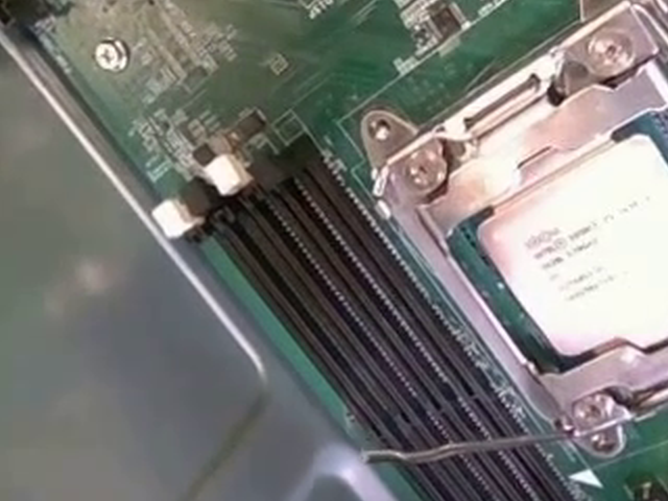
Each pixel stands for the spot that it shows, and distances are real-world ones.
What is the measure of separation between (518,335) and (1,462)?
0.118 metres

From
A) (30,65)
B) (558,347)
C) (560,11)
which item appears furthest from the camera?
(30,65)

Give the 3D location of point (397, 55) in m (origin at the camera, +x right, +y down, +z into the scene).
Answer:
(0.014, -0.042, 0.181)

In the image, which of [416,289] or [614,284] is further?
[416,289]

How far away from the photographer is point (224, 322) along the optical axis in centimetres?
22.1

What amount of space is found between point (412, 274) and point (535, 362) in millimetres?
37

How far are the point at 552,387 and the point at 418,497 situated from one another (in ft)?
0.195

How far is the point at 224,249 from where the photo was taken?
214 millimetres

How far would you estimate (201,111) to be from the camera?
20.5 cm

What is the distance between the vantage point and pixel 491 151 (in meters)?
0.175

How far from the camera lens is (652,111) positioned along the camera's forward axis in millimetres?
161

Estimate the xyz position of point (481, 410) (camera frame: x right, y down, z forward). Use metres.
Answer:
(0.037, 0.041, 0.206)

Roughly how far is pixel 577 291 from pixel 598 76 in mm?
46

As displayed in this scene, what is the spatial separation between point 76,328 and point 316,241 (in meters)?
0.060

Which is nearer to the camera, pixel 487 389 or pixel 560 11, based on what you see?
pixel 560 11

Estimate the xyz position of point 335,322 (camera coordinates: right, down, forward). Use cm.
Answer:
(0.0, 1.9, 21.2)

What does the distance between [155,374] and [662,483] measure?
129 mm

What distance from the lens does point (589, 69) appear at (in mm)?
163

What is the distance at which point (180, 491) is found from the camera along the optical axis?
184 millimetres

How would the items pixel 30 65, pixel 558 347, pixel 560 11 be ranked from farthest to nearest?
pixel 30 65 > pixel 558 347 > pixel 560 11

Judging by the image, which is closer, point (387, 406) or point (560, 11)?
point (560, 11)

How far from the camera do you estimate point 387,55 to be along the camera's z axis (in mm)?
182

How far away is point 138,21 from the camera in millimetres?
201
